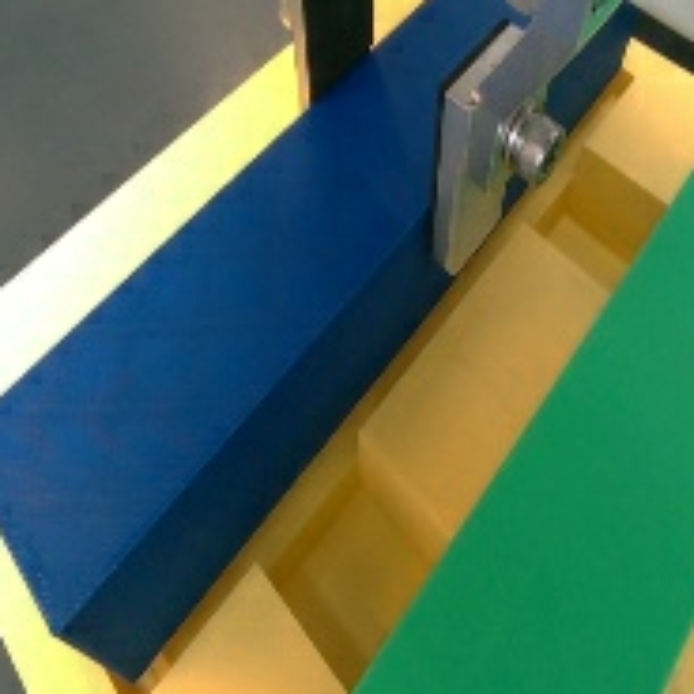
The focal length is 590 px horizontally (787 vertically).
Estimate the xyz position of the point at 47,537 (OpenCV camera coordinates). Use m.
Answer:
(-0.055, 0.026, 0.110)

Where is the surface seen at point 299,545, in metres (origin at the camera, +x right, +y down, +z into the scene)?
(-0.012, 0.038, 0.153)

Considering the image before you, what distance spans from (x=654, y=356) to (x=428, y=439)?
53 millimetres

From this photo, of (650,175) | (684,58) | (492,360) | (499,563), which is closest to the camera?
(499,563)

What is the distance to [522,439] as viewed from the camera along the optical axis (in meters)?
0.115

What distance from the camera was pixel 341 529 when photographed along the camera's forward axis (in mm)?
163

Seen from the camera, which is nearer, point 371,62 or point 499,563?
point 499,563

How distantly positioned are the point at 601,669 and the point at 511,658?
15 mm

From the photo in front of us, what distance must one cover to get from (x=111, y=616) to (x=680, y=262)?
0.132 meters

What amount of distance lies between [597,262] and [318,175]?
106mm

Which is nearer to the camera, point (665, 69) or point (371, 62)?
point (371, 62)

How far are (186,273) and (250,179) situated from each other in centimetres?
2.4

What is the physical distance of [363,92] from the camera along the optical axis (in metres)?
0.154

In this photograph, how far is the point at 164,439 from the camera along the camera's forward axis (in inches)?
4.60

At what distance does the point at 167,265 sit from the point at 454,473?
7.6 cm

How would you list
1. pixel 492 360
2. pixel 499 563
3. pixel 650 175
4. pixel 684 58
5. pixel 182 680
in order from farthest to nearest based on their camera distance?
pixel 684 58 > pixel 650 175 > pixel 492 360 > pixel 182 680 > pixel 499 563

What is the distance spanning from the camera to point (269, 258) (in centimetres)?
13.3

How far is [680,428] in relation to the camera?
0.114 m

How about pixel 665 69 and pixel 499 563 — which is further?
pixel 665 69

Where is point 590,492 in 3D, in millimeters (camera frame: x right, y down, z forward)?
(46, 20, 110)

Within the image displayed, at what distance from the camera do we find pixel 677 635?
0.326ft

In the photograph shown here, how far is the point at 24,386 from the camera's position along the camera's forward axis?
0.121 meters

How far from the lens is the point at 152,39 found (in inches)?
11.75
